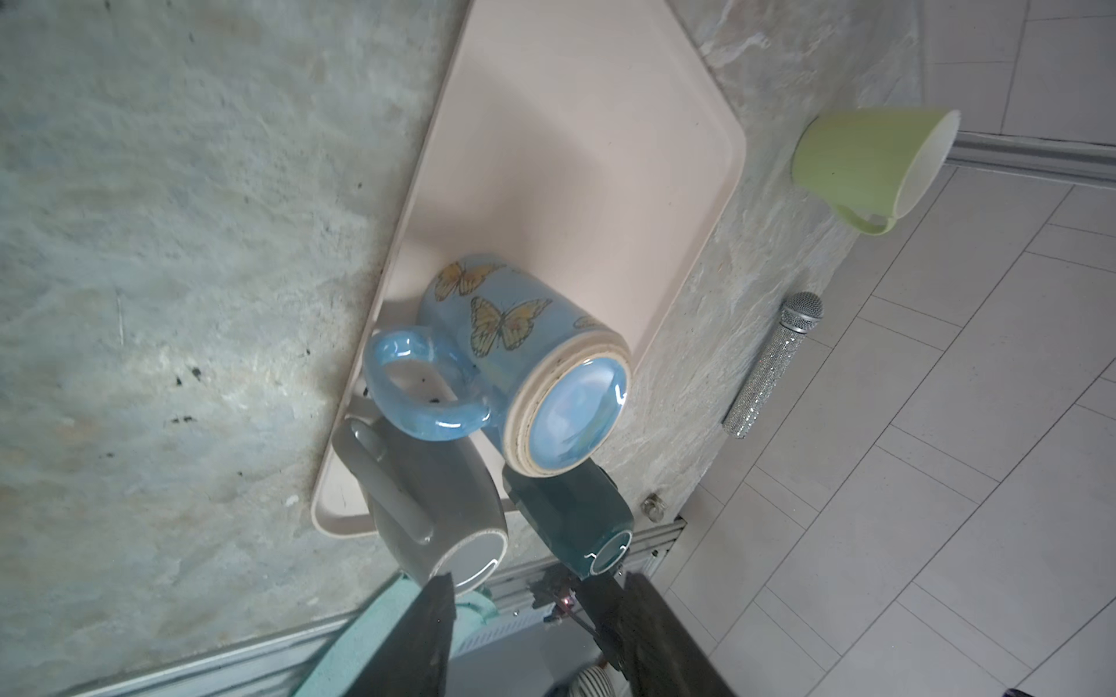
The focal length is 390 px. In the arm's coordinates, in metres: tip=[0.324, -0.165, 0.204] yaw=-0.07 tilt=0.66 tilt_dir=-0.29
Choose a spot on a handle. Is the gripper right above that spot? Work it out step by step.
Handle: at (447, 419)
Going straight down, the gripper lands at: (341, 301)
Error right in the image ≈ 0.017 m
Error up in the image ≈ -0.029 m
Image right, in the arm's axes = (cos(yaw), sin(yaw)) = (cos(-0.07), sin(-0.07)) = (0.998, -0.070)
Image up, in the arm's axes = (-sin(yaw), cos(yaw)) = (0.070, 0.998)
Move = error right × image right + error up × image up = 0.017 × (0.998, -0.070) + (-0.029) × (0.070, 0.998) = (0.015, -0.030) m
Target = tip + move = (0.324, -0.165) + (0.015, -0.030) = (0.339, -0.195) m
Distance to move = √(0.015² + (-0.030)²) = 0.034 m
Lined up (within 0.02 m)? 0.034 ≥ 0.02, so no
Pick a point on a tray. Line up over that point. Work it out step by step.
Tray: at (583, 158)
Going straight down, the gripper lands at: (341, 301)
Error right in the image ≈ 0.167 m
Error up in the image ≈ 0.054 m
Image right, in the arm's axes = (cos(yaw), sin(yaw)) = (cos(-0.07), sin(-0.07)) = (0.998, -0.070)
Image up, in the arm's axes = (-sin(yaw), cos(yaw)) = (0.070, 0.998)
Move = error right × image right + error up × image up = 0.167 × (0.998, -0.070) + 0.054 × (0.070, 0.998) = (0.170, 0.042) m
Target = tip + move = (0.324, -0.165) + (0.170, 0.042) = (0.494, -0.123) m
Distance to move = √(0.170² + 0.042²) = 0.175 m
Already lined up (within 0.02 m)? 0.175 ≥ 0.02, so no
